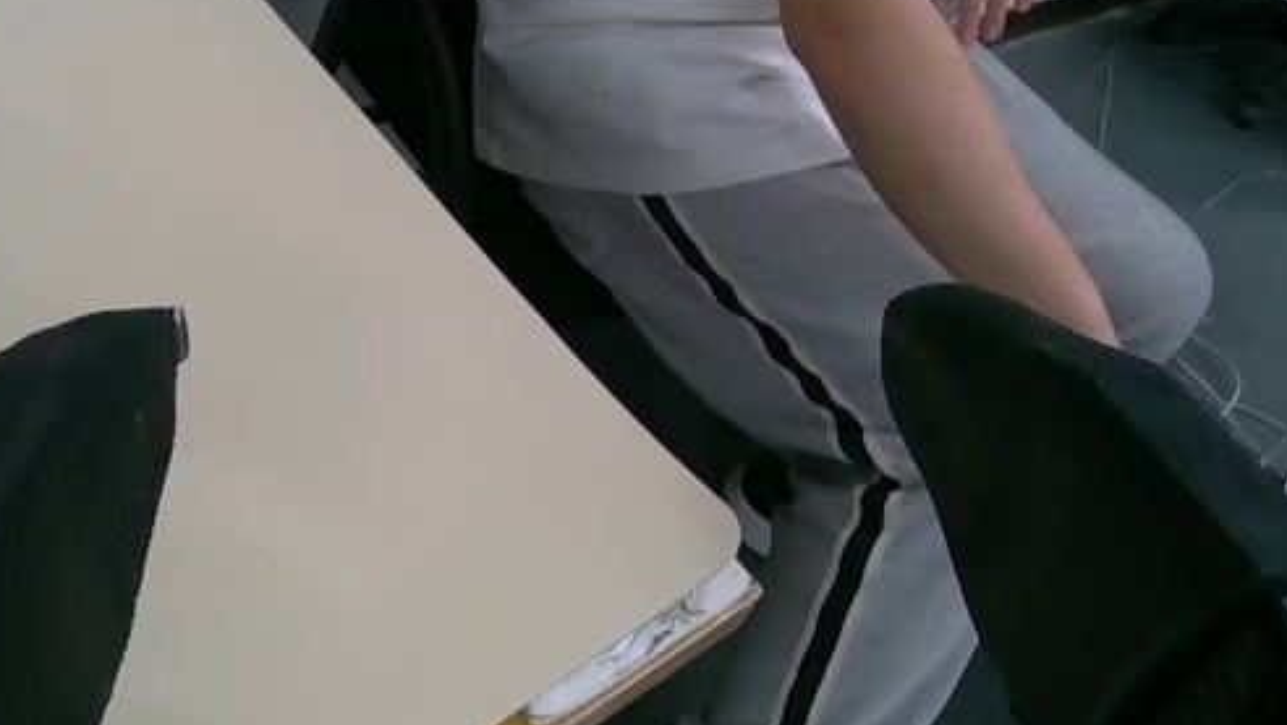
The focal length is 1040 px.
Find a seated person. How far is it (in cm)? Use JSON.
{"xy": [822, 40], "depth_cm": 57.2}
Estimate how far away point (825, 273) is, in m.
0.63
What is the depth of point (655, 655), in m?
0.24
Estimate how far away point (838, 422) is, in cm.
64.4
